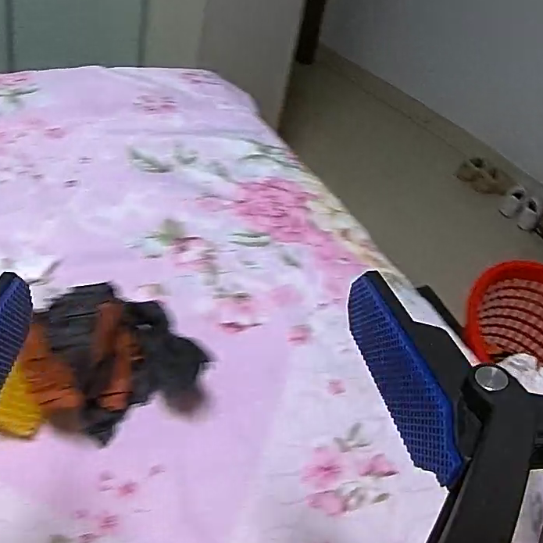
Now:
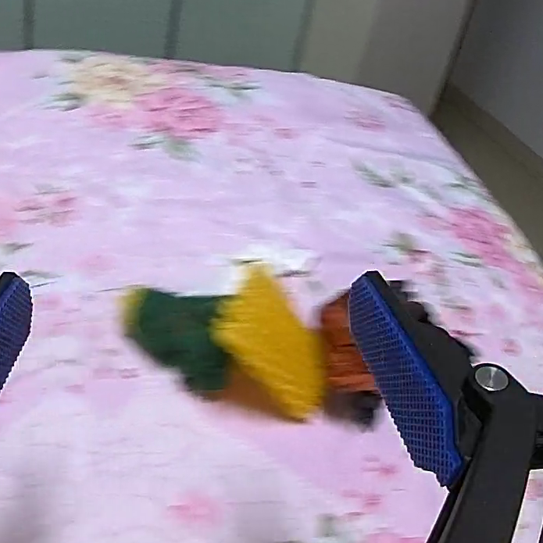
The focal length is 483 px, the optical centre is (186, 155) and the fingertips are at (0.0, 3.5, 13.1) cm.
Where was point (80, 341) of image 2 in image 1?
out of view
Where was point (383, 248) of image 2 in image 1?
[143, 241]
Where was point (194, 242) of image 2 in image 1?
out of view
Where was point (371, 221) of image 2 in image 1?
[135, 213]
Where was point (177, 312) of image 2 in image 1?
out of view
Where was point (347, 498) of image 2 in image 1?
[80, 518]
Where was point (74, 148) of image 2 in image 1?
out of view
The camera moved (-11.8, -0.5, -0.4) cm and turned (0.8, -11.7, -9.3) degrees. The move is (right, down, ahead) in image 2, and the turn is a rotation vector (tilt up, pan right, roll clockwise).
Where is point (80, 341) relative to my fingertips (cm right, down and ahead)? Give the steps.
In image 1: out of view, so can't triangulate
Depth by eye ≈ 24.1 cm
Right of the camera ≈ -5.6 cm
Down from the camera ≈ 9.9 cm
From the fingertips = (right, down, depth) - fingertips = (-5.6, 9.9, 24.1) - (0.0, 3.5, 13.1) = (-5.6, 6.4, 11.0) cm
If I closed now, would that point be between the fingertips? no
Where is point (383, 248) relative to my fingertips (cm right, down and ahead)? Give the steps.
In image 1: (143, 241)
Lens distortion: too large to triangulate
Depth by eye ≈ 33.3 cm
Right of the camera ≈ 14.6 cm
Down from the camera ≈ 6.9 cm
From the fingertips = (right, down, depth) - fingertips = (14.6, 6.9, 33.3) - (0.0, 3.5, 13.1) = (14.6, 3.4, 20.2) cm
If I closed now, would that point be between the fingertips? no
